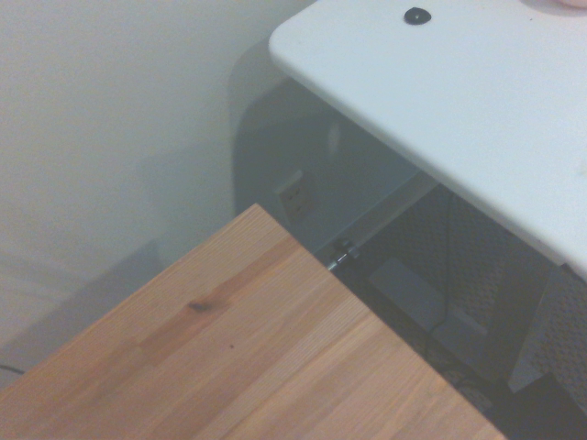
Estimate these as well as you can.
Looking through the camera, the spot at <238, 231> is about 22.8 in away.
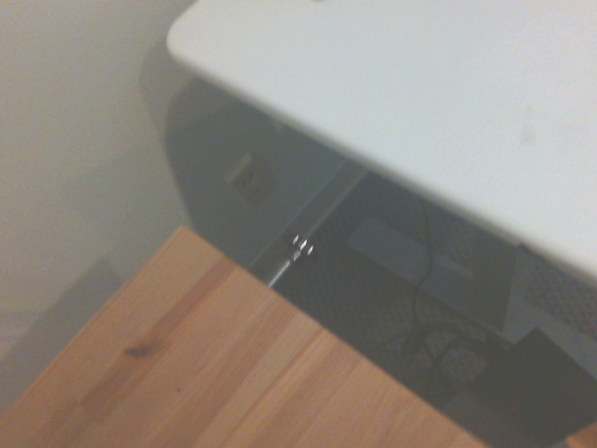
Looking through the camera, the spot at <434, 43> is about 21.6 in away.
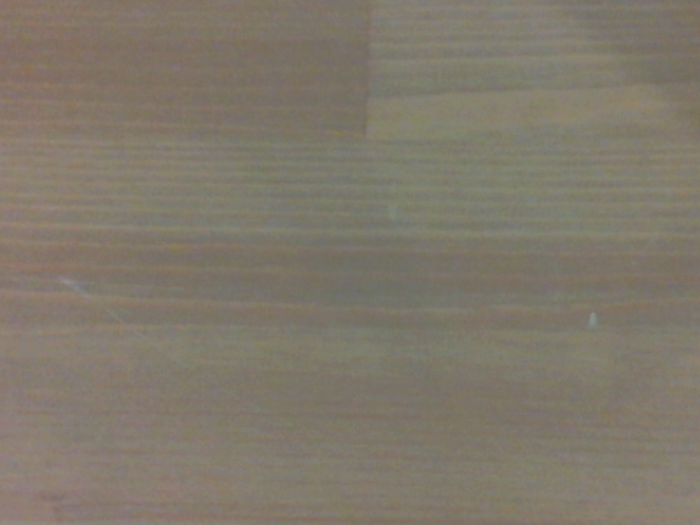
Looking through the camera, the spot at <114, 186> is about 10.7 in away.
